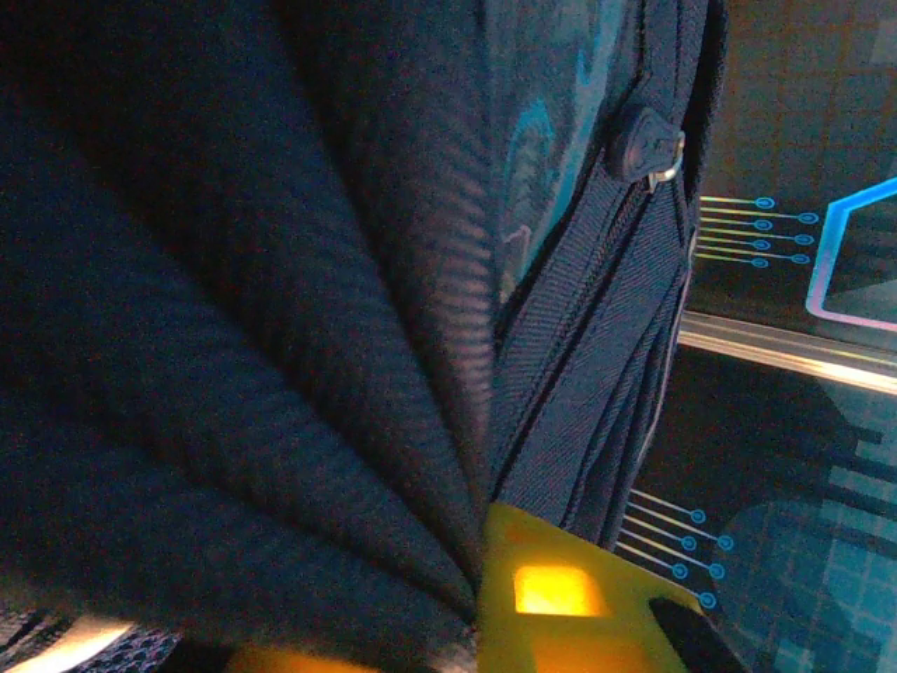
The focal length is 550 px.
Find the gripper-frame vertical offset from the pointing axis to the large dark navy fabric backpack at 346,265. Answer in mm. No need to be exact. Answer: up: 52 mm
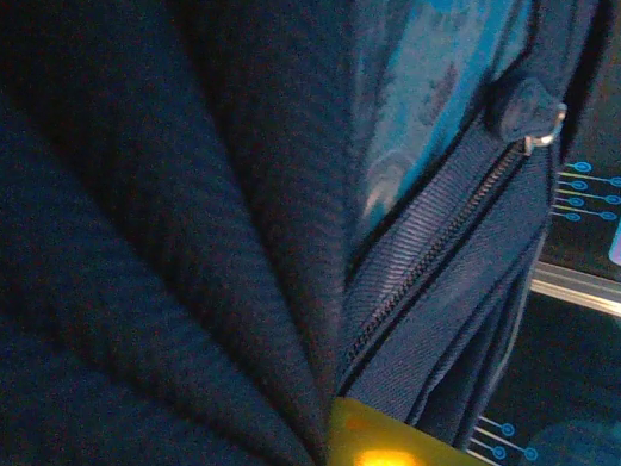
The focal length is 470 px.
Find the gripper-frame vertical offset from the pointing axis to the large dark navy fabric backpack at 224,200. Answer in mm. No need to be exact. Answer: up: 51 mm
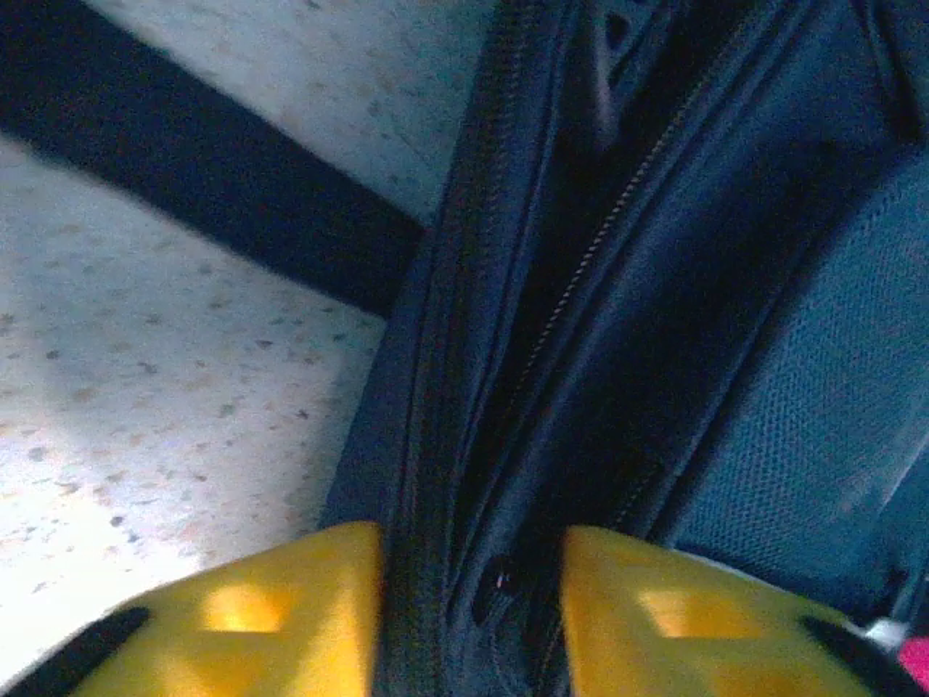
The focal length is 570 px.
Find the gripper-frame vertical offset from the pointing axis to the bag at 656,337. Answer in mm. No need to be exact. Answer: up: 19 mm
